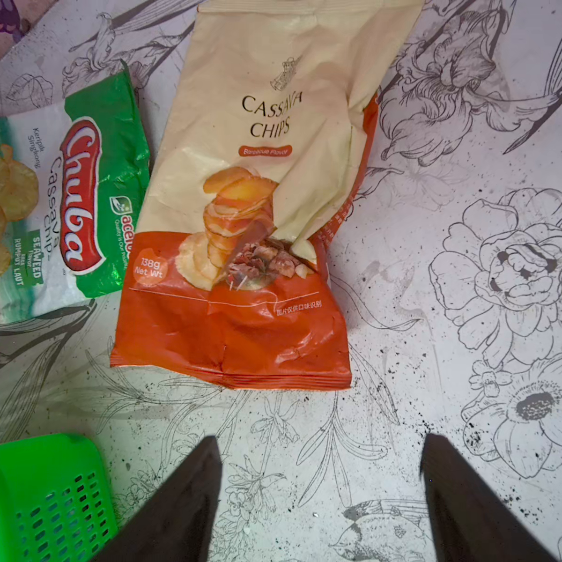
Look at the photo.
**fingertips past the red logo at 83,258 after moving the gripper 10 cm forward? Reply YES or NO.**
NO

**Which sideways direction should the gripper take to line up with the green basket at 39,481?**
left

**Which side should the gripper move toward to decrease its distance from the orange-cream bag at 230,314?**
left

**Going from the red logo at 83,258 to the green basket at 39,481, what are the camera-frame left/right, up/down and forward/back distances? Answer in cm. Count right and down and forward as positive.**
+0.0, +15.4, -4.2

